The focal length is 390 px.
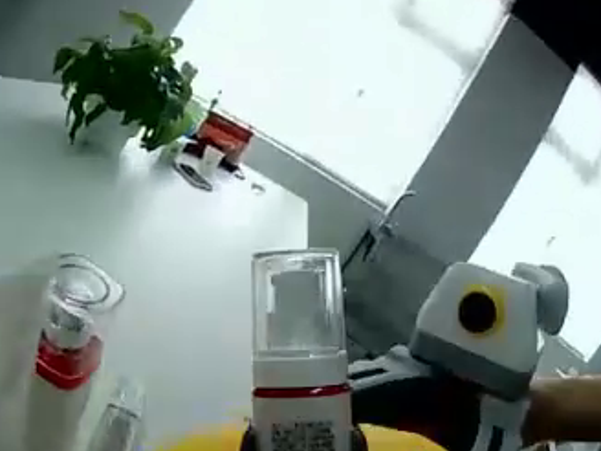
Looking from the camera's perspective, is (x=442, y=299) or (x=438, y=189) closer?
(x=442, y=299)

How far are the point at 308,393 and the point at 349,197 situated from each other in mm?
2303

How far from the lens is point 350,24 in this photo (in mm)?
2228

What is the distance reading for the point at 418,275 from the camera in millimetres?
1618

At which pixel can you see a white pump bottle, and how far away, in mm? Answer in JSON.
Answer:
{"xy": [301, 439], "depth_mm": 100}

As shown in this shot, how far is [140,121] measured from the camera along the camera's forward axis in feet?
2.881

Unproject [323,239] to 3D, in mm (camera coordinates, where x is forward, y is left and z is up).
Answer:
(2418, -143, -85)

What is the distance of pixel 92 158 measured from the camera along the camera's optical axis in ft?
2.568

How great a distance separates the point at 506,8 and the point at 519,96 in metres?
0.663

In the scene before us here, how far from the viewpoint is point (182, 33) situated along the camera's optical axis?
221.9 centimetres

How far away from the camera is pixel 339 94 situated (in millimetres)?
2328

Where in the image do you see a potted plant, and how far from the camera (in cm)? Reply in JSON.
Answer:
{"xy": [131, 83], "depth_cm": 76.2}

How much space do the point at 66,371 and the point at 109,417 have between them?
12.5 cm

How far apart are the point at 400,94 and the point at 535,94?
101.4 cm

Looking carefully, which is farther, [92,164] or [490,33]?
[490,33]

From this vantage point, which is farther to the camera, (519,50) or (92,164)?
(519,50)

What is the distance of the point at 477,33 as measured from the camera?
222.0 cm

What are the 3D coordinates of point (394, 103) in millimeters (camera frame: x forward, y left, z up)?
(2338, -604, 784)

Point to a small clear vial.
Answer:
[112, 442]

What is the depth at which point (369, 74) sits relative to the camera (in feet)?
7.541
